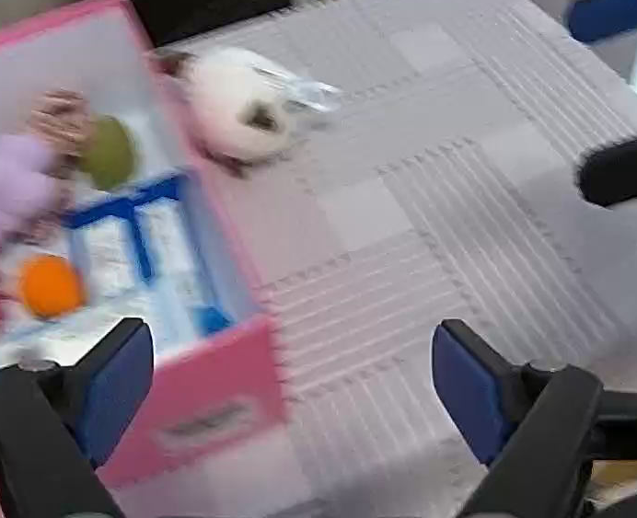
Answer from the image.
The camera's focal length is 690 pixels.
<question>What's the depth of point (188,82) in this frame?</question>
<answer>17.1in.</answer>
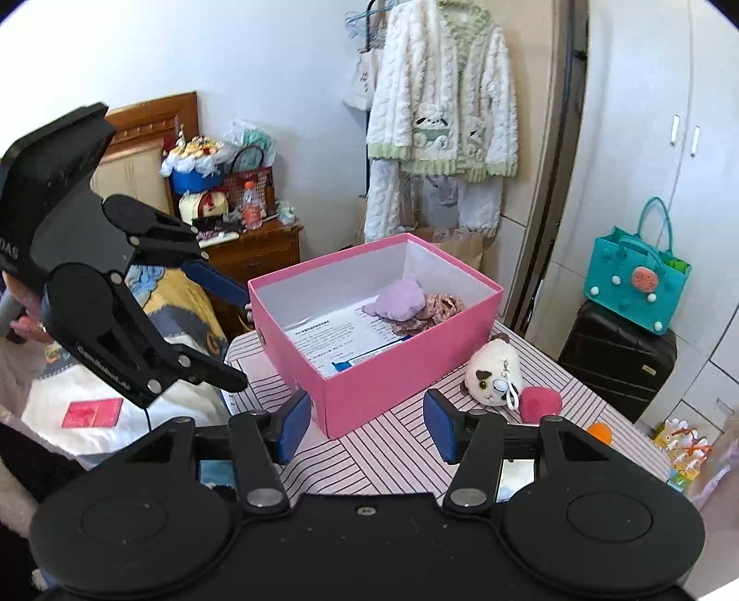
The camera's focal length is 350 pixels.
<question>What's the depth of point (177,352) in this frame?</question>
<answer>6.4in.</answer>
